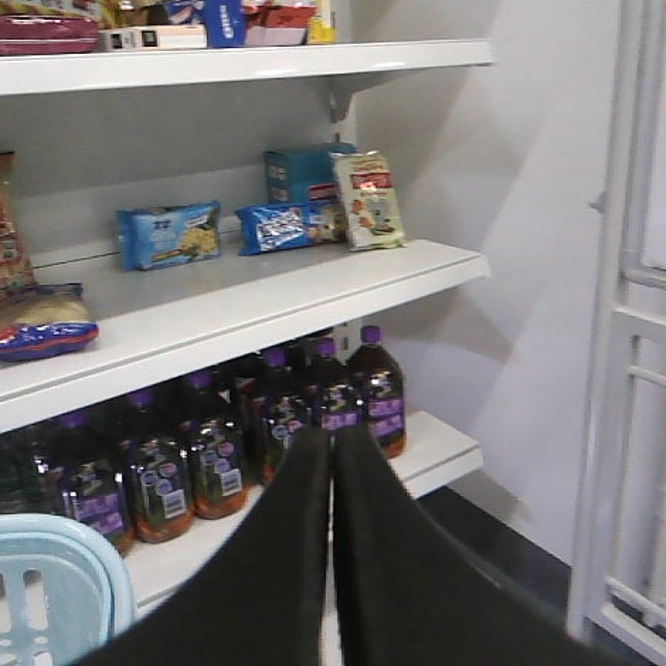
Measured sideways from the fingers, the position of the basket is 14.7 cm to the left.
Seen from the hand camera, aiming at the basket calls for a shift down.
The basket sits 32.9 cm from the camera.
